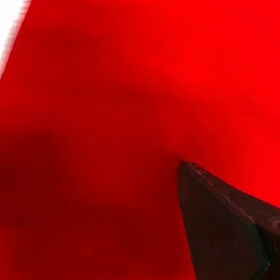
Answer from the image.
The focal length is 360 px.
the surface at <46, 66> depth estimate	139 mm.
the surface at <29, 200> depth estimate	151 mm.
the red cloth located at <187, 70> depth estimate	149 mm.
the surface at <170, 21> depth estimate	142 mm.
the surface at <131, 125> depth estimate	151 mm.
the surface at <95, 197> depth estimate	155 mm.
